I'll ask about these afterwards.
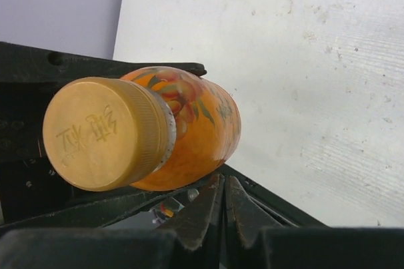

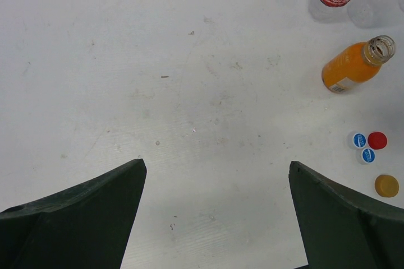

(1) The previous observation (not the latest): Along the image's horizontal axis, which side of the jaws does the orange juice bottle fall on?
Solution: left
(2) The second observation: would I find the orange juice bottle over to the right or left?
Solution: right
